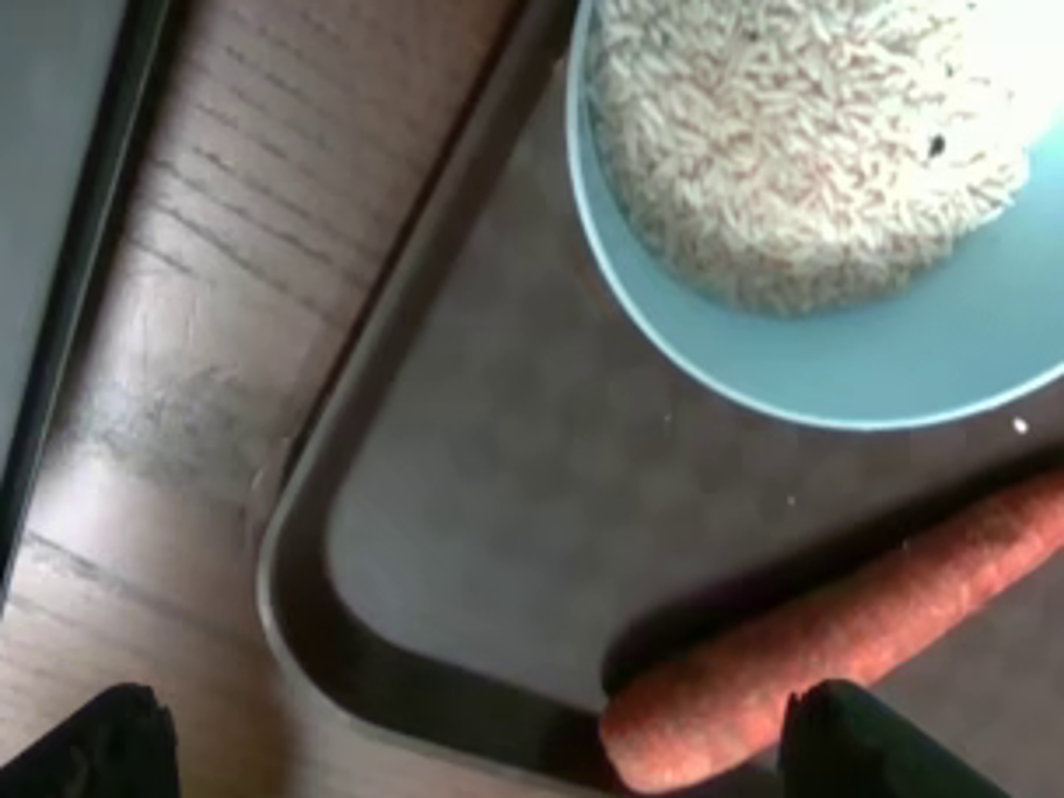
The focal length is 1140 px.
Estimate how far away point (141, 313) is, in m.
0.23
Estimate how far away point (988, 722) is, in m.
0.30
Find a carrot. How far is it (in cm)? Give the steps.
Location: (691, 719)
Edge pixels: (845, 578), (891, 668)
Apparent size = sqrt((891 - 845)^2 + (668 - 578)^2) = 101 px
Actual size: about 2.2 cm
Depth = focal length * actual size / apparent size = 1140 * 2.2 / 101 = 24.8 cm
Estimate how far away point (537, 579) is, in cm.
26.2
